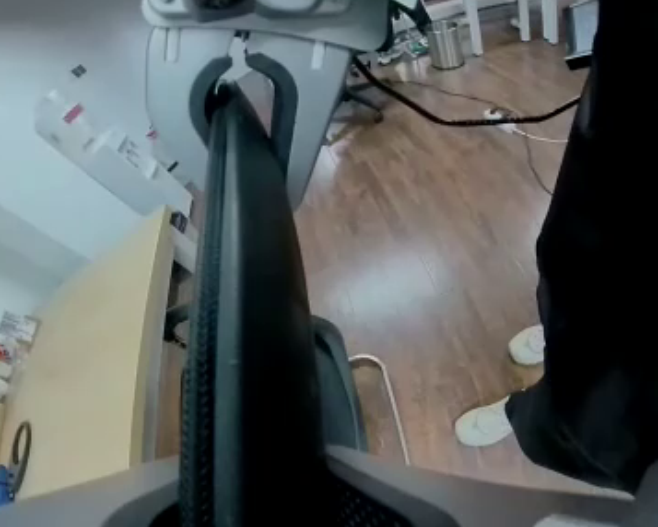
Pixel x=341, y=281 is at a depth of one hundred twenty-four centimetres.
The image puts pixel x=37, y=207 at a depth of eighty-four centimetres.
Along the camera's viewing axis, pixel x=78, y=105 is one hundred twenty-six centimetres out.
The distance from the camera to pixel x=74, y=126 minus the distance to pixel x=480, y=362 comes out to thirty-five centimetres.
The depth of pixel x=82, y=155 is one hundred thirty-four centimetres.
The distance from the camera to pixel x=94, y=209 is one hundred twenty-three centimetres.
